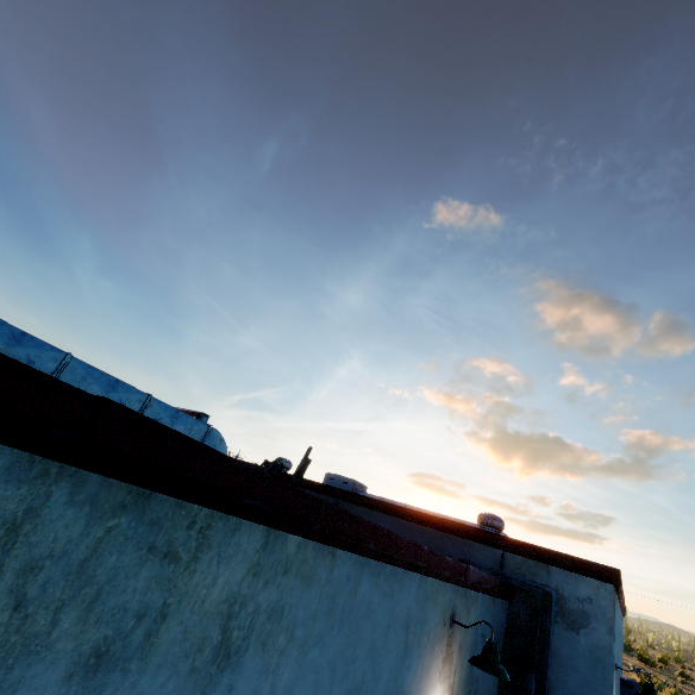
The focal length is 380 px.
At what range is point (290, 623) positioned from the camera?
8.34ft

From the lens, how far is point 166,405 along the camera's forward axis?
5.00 meters

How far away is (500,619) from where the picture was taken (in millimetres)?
6548

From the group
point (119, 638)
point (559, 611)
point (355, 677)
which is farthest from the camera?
point (559, 611)

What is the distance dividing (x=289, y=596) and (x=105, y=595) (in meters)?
1.23

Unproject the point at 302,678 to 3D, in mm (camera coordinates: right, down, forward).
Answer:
(-300, 2282, 2638)

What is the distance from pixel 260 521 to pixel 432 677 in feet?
12.3

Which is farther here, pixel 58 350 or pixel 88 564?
pixel 58 350

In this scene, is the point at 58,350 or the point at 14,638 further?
the point at 58,350

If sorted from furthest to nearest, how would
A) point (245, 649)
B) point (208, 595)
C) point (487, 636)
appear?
point (487, 636)
point (245, 649)
point (208, 595)

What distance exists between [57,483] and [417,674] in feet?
14.0

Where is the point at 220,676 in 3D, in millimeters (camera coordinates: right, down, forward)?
(-690, 1811, 2122)

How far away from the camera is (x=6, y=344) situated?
377 cm

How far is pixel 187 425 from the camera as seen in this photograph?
17.2ft

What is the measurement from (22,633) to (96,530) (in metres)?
0.37

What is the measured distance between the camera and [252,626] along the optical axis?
2293 mm

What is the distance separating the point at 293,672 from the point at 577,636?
20.3ft

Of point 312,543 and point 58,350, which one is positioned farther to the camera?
point 58,350

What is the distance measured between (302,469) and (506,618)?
6.03 metres

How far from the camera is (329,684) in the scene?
2.86 meters

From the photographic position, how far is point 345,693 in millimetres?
3028

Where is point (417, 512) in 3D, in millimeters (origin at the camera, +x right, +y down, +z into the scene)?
(1598, 3785, 8643)

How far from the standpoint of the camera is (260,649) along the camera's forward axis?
234 centimetres
